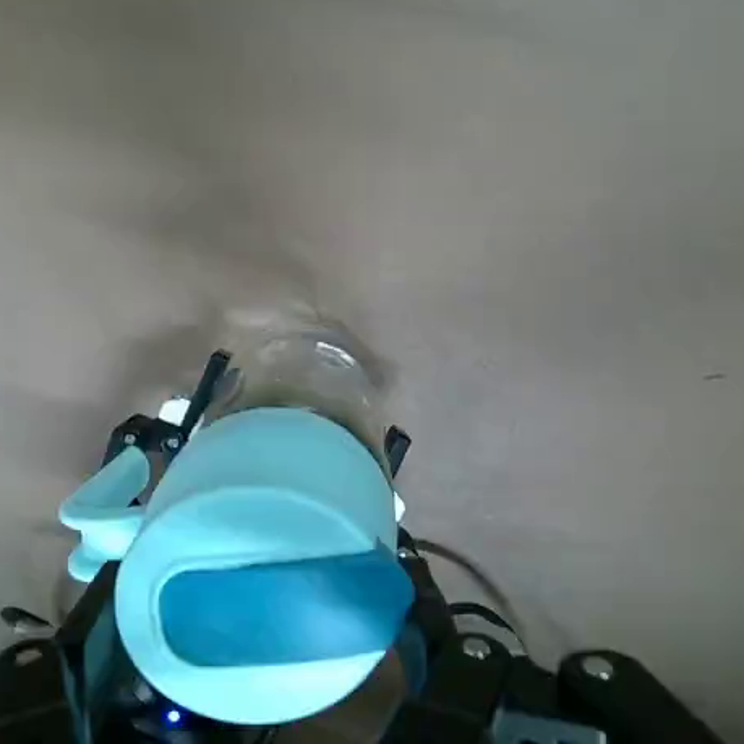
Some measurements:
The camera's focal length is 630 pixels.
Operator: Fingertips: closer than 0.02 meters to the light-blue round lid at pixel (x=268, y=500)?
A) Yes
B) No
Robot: B
